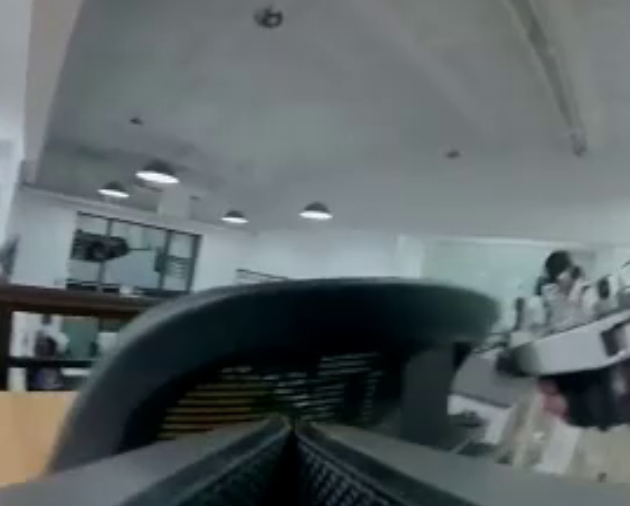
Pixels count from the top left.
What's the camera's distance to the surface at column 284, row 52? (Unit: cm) 343.5 cm
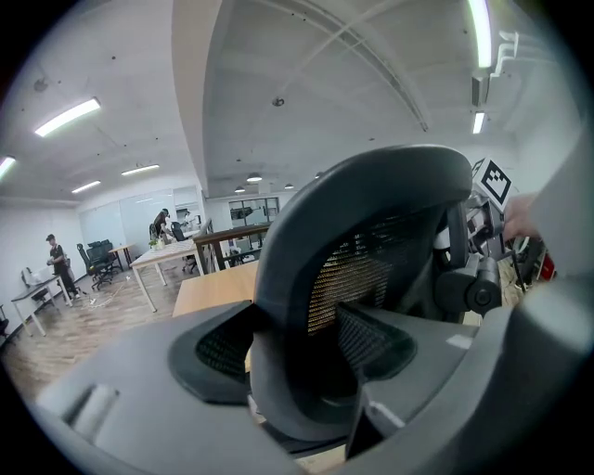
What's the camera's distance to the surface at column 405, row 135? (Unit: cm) 358.0 cm
